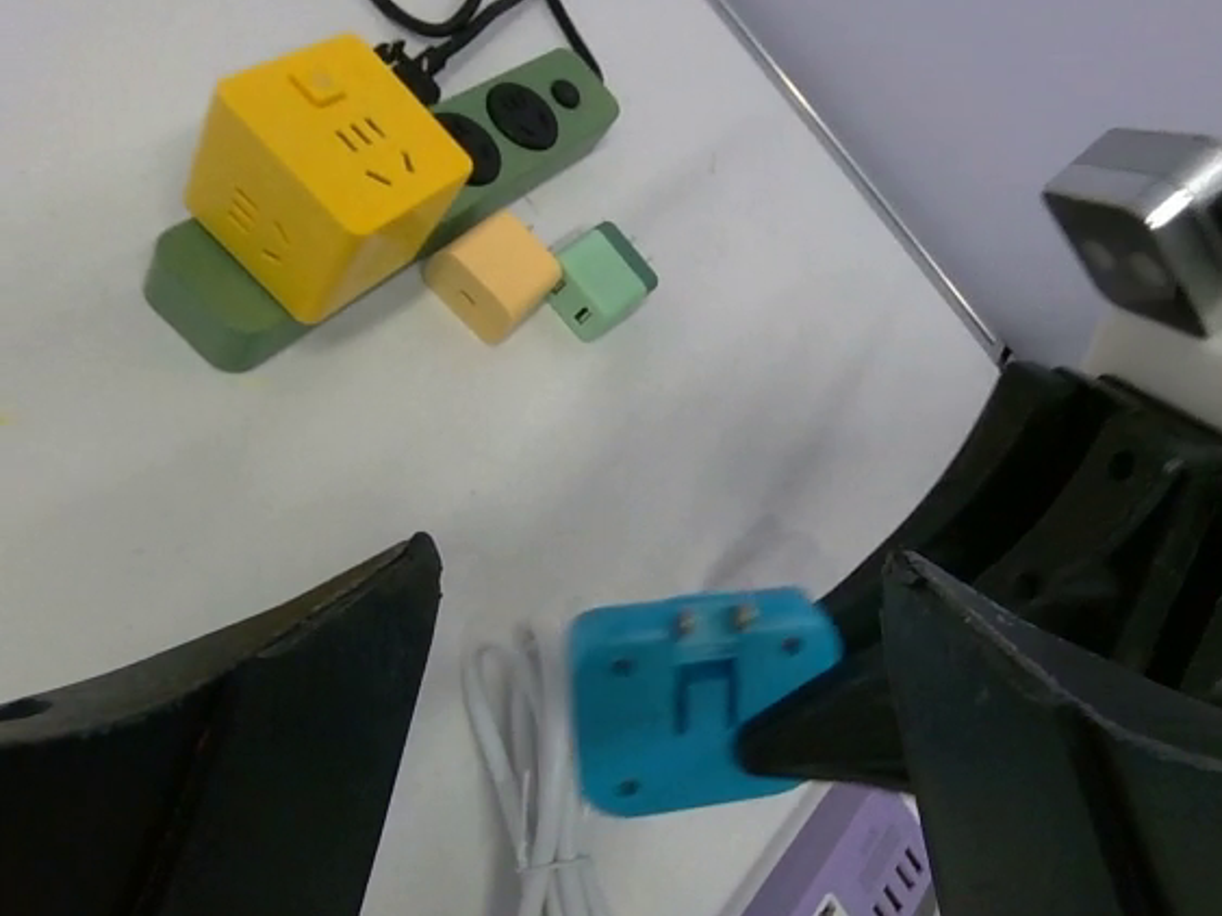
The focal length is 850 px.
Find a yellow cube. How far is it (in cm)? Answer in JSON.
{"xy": [326, 179], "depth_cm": 25.3}
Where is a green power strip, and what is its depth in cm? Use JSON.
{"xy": [528, 122], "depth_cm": 39.6}
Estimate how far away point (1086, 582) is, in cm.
18.4
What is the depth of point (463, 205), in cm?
35.9
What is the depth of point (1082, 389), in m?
0.21
